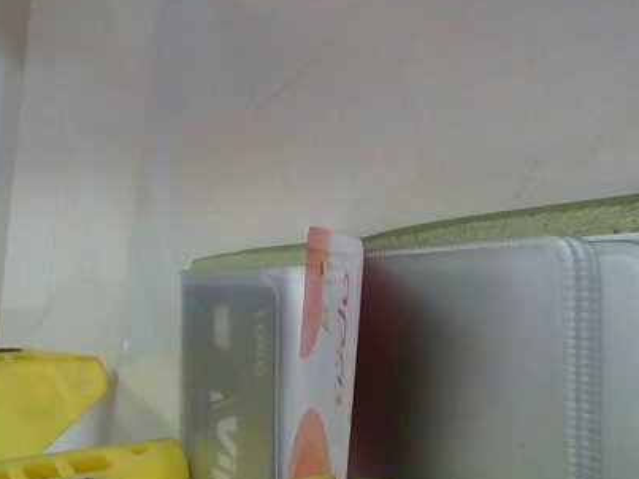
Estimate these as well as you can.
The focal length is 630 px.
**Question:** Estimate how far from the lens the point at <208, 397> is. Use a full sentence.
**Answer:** Along the camera's viewing axis, the point at <208, 397> is 16.6 cm out.

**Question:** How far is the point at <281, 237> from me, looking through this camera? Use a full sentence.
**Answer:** The depth of the point at <281, 237> is 16.0 cm.

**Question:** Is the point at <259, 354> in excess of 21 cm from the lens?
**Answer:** no

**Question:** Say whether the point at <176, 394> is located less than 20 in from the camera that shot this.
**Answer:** yes

